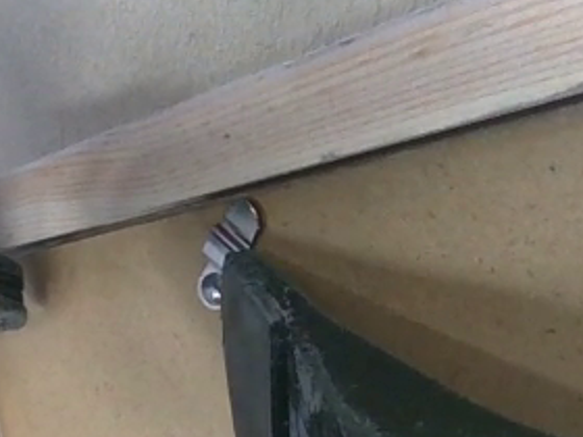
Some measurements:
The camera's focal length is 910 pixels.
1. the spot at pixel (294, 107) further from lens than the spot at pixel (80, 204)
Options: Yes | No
No
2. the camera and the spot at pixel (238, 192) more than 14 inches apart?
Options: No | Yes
No
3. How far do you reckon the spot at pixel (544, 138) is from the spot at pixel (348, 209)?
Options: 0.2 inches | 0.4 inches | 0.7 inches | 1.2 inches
1.2 inches
